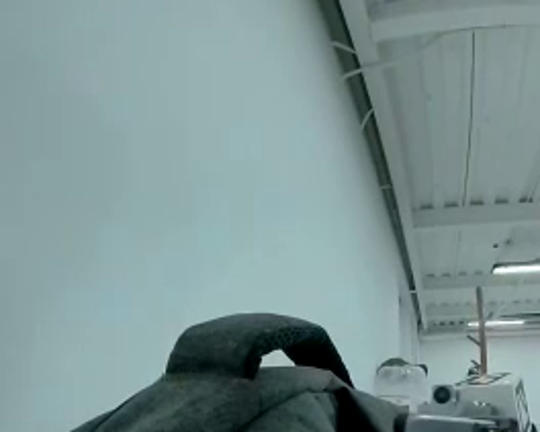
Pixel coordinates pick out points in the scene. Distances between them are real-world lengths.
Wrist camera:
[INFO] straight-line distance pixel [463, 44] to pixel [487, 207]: 181 cm
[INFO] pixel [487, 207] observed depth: 270 cm
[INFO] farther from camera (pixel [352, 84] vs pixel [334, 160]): Pixel [352, 84]
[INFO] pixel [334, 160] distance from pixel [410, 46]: 100 cm
